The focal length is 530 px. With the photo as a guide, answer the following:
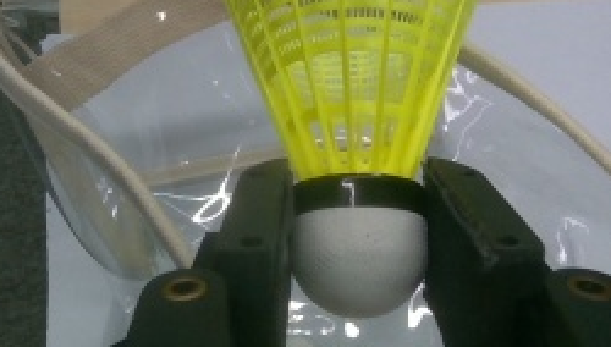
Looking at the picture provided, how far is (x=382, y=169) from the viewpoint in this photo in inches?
3.89

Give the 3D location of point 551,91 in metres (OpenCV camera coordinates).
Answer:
(0.180, -0.060, 0.387)

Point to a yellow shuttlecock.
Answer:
(355, 62)

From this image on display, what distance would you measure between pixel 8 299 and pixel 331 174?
102.9 centimetres

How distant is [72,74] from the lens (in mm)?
218

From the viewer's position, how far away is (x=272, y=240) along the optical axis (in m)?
0.077

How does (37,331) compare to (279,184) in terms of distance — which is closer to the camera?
(279,184)

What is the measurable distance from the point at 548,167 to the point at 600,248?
0.061m

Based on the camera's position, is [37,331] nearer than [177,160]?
No

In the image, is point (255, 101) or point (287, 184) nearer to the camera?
point (287, 184)

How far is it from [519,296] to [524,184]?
0.298 metres

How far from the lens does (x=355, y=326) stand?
0.291 meters

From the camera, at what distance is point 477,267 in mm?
75

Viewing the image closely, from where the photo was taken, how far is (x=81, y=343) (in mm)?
281

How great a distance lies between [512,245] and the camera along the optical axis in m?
0.077

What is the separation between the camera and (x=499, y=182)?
1.144ft

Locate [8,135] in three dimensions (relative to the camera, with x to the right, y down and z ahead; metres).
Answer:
(-0.609, -0.078, 1.082)

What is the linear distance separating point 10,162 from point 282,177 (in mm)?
1122
